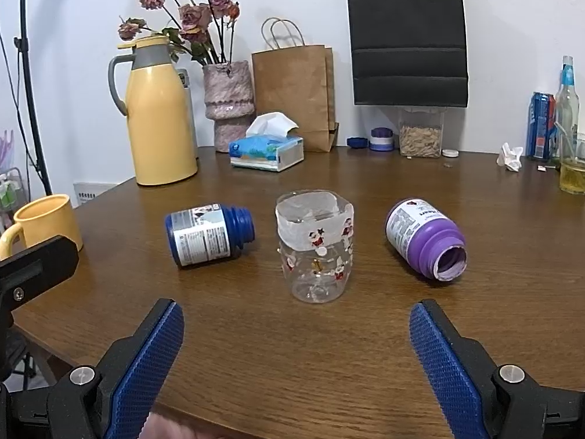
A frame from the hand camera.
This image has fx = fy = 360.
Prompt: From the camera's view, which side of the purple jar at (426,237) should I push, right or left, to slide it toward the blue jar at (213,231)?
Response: right

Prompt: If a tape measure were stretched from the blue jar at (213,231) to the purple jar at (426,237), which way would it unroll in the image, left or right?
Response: right

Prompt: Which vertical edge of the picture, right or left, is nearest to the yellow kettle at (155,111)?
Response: left

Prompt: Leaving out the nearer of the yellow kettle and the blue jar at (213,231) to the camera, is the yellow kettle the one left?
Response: yes

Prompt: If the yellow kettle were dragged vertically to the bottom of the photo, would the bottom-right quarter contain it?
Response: no

